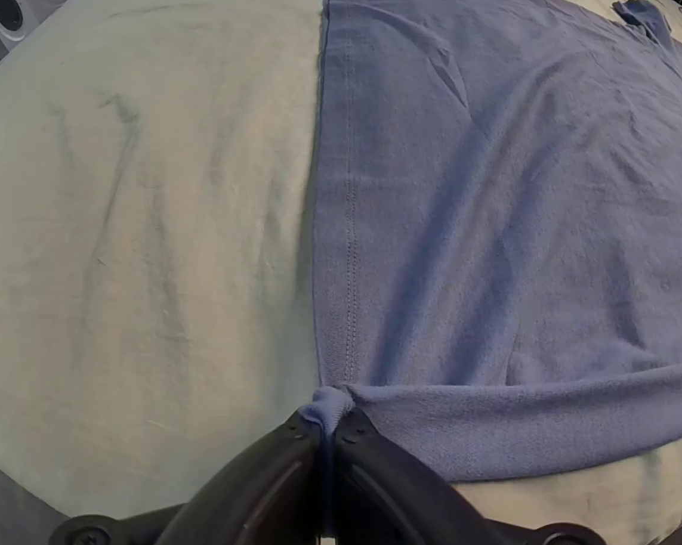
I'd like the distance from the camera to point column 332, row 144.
18.7 cm
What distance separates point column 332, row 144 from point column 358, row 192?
3.9 cm
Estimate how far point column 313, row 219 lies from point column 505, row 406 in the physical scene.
12.3 cm
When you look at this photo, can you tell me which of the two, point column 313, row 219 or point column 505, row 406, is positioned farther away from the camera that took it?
Point column 313, row 219
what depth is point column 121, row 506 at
11.3 cm
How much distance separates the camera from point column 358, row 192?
17.1 cm
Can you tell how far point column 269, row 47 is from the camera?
23.8 cm
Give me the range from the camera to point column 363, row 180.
17.4 cm
